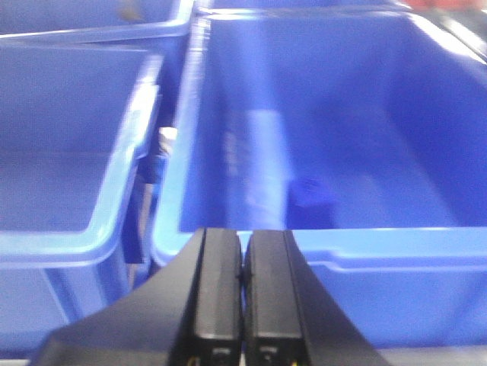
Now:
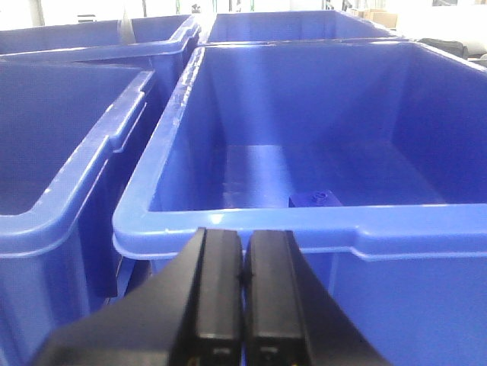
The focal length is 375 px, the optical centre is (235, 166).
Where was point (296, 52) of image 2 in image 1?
[297, 24]
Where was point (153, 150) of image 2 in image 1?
[175, 165]
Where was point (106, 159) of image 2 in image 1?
[136, 166]
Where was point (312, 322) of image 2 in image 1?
on the gripper
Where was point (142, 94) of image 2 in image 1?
[157, 87]
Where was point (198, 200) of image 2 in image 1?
[208, 182]
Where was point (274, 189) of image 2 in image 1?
[273, 161]
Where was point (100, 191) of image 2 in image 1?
[131, 195]
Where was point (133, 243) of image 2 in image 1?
[170, 259]
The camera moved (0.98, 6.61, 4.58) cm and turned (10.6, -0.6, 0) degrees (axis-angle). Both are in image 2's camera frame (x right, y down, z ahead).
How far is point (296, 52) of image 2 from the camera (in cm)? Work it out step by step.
Same point in image 1: (297, 24)
Lens distortion: small
Without the rotation = (297, 24) rotated by (-10.6, 0.6, 0) degrees = (298, 99)
Shift in y = 99 - 52 = 47 px
Pixels from centre = 99 - 166 = -67 px
Depth = (focal length * move down - pixels from centre * move ahead) / shift = (375 * 6.61 - (-67) * 4.58) / 47 = (2478.75 - (-306.86)) / 47 = 2785.61 / 47 = 59.3 cm
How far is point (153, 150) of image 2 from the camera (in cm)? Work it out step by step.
Same point in image 1: (175, 165)
Lens distortion: small
Without the rotation = (175, 165) rotated by (-10.6, 0.6, 0) degrees = (178, 235)
Shift in y = 235 - 150 = 85 px
Pixels from centre = 235 - 166 = 69 px
Depth = (focal length * move down - pixels from centre * move ahead) / shift = (375 * 6.61 - 69 * 4.58) / 85 = (2478.75 - 316.02) / 85 = 2162.73 / 85 = 25.4 cm
